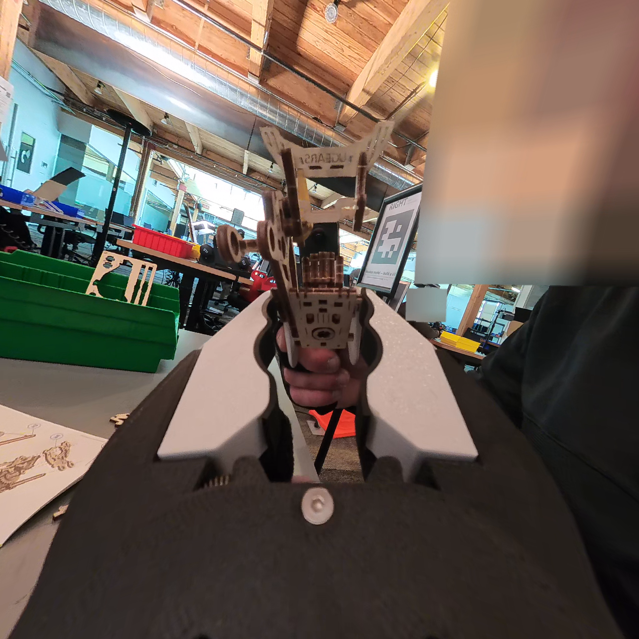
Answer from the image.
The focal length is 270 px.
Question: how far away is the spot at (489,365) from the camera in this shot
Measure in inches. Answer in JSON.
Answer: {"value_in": 14.6}

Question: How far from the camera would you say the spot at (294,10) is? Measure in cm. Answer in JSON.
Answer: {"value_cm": 274.6}

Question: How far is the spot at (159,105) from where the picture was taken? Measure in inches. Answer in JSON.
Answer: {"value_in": 137.0}

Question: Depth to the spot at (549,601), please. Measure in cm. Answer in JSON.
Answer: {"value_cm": 3.9}

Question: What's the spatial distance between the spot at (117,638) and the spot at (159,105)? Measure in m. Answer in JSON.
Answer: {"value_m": 4.898}

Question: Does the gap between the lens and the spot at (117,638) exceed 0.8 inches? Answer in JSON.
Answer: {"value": true}

